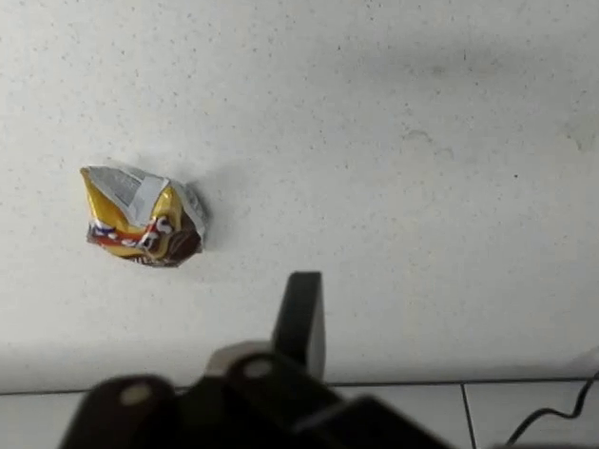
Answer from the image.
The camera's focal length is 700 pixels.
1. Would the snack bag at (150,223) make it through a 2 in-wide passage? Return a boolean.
false
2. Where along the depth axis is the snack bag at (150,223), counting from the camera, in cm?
53.5 cm
